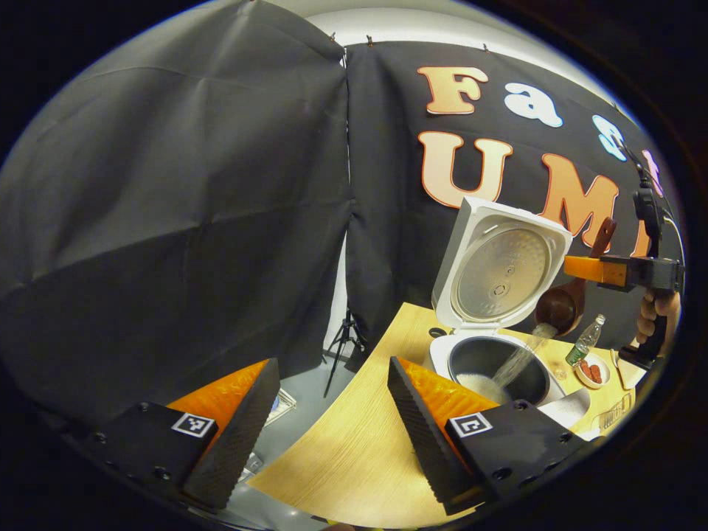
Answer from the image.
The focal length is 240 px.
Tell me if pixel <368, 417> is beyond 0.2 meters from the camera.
yes

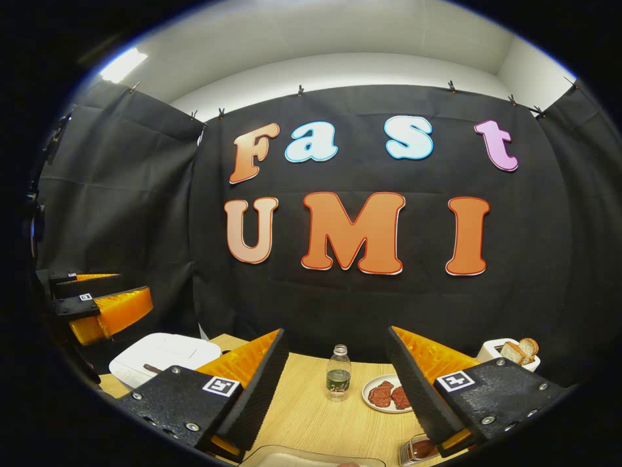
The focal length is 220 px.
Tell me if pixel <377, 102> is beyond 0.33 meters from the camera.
yes

